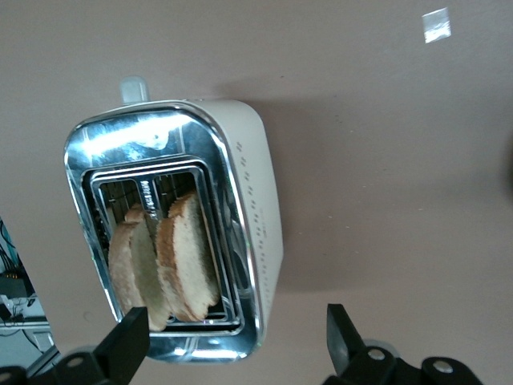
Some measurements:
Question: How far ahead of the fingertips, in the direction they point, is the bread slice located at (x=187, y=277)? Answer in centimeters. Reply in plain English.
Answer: Along where the gripper points, the separation between its tips and the bread slice located at (x=187, y=277) is 7.6 centimeters.

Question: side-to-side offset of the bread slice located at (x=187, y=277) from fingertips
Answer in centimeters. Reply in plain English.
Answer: Laterally, the bread slice located at (x=187, y=277) lies away from the gripper tips by 4.5 centimeters left.

